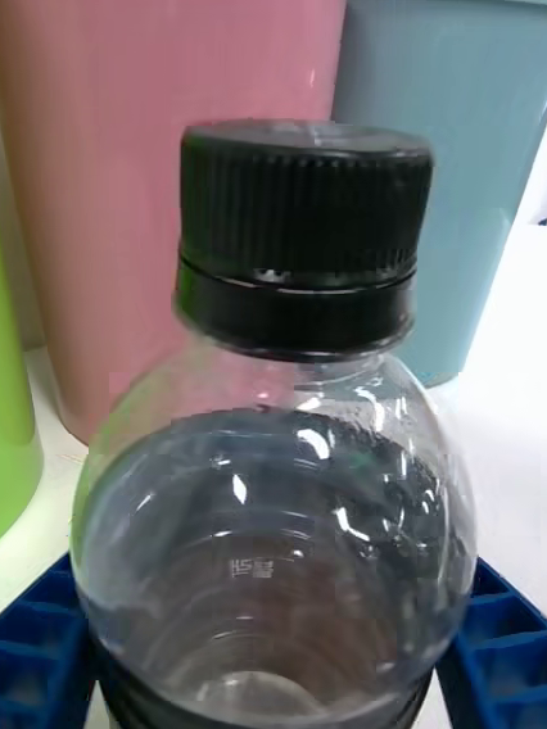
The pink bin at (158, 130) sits 185 millimeters from the camera.
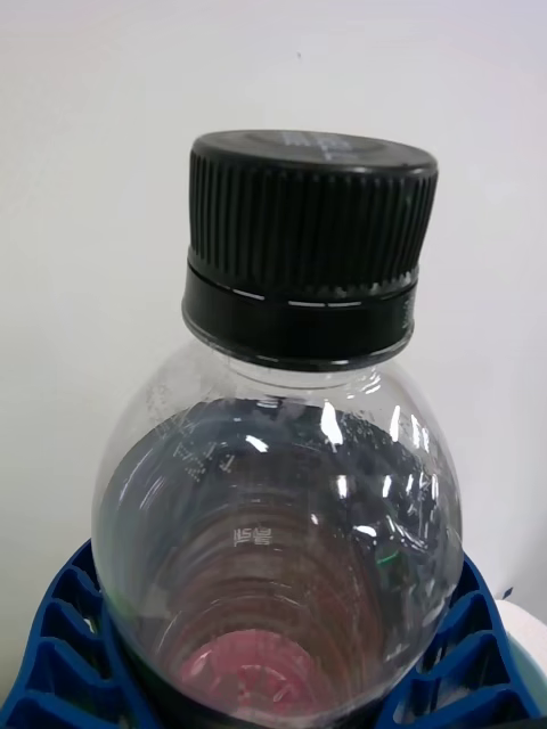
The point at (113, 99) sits 268 millimeters from the camera.
